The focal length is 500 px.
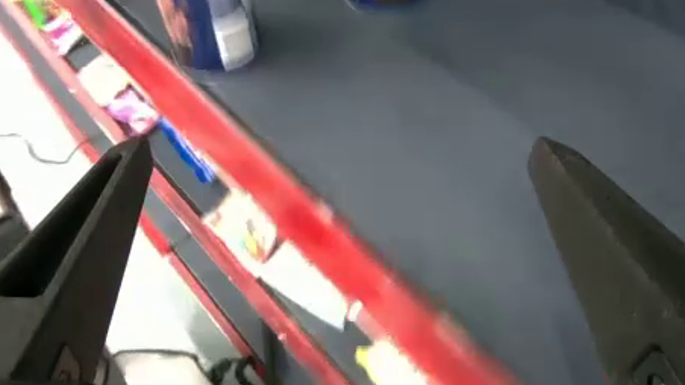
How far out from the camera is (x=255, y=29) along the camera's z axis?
13.72 inches

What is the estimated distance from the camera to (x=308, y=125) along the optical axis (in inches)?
13.15

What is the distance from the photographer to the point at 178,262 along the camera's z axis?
3.826 feet

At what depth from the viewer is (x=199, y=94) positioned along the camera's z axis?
1.140ft

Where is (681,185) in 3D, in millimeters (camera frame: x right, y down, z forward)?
(197, -5, 312)

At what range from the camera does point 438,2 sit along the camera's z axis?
1.323ft

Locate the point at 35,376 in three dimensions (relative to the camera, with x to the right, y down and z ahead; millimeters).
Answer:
(-43, 26, 68)

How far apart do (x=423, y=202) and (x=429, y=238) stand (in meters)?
0.024

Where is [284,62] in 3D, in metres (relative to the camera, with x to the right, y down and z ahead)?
(-0.044, -0.096, 0.367)

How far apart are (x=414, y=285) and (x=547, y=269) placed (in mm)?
72

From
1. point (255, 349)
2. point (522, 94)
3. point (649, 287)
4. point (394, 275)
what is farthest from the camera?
point (255, 349)

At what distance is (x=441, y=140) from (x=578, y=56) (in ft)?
0.432

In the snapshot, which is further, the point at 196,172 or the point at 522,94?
the point at 196,172

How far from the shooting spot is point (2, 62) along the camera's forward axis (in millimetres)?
1559

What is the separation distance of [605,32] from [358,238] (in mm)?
257

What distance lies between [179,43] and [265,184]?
116 mm

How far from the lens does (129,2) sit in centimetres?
40.8

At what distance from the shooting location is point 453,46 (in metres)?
0.376

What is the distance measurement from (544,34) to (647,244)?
335 mm

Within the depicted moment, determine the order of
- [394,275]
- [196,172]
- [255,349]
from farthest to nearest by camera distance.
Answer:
[255,349] > [196,172] > [394,275]

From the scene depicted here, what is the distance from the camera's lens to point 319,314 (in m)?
0.683

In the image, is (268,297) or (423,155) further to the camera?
(268,297)

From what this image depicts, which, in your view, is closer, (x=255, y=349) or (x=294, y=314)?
(x=294, y=314)
